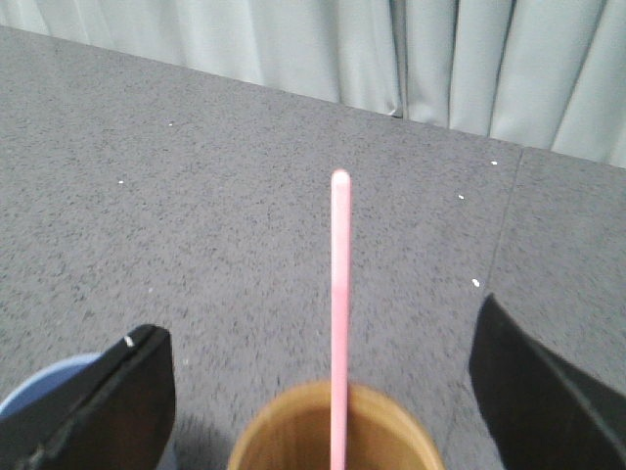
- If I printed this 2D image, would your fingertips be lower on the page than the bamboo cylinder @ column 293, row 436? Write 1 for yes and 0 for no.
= 0
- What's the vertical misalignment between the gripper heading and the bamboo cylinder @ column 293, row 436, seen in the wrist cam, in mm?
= down 91
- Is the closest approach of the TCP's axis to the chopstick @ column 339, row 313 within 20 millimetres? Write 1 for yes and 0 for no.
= 0
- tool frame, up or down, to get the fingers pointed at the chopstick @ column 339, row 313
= down
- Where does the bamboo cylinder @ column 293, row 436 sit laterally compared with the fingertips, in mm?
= left 11
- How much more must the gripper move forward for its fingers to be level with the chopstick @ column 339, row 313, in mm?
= 72
